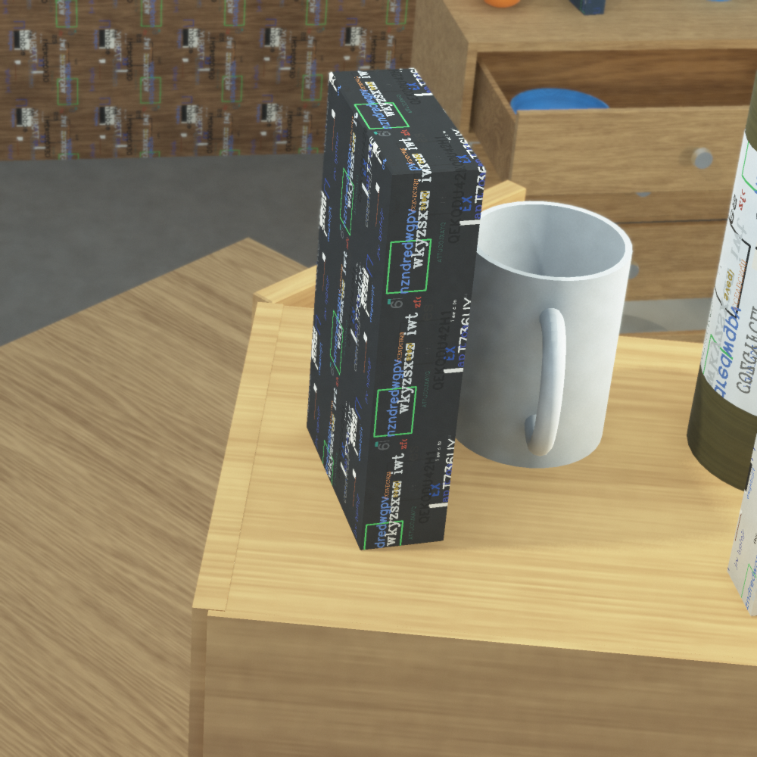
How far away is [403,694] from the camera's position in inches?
30.35

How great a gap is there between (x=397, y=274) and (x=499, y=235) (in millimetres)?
149

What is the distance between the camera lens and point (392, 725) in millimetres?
780

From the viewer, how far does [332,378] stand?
81.6 centimetres

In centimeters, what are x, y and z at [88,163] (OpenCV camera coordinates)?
(-55.6, -41.2, 366.6)

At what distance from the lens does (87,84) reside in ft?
11.812

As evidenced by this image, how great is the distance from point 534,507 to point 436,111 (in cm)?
18.6

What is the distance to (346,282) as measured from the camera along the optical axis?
2.559 feet

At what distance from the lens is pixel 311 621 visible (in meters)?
0.756

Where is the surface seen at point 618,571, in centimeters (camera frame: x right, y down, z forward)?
(10.0, 8.1, 79.8)

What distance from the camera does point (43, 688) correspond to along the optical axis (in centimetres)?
136.9

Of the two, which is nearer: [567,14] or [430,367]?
[430,367]

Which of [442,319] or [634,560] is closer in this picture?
[442,319]

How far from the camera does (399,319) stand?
73.9 centimetres

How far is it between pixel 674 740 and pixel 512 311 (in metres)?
0.191

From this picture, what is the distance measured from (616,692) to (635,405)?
0.605 feet

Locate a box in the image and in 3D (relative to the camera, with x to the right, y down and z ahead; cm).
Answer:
[391, 303], at (0.5, -2.9, 73.4)
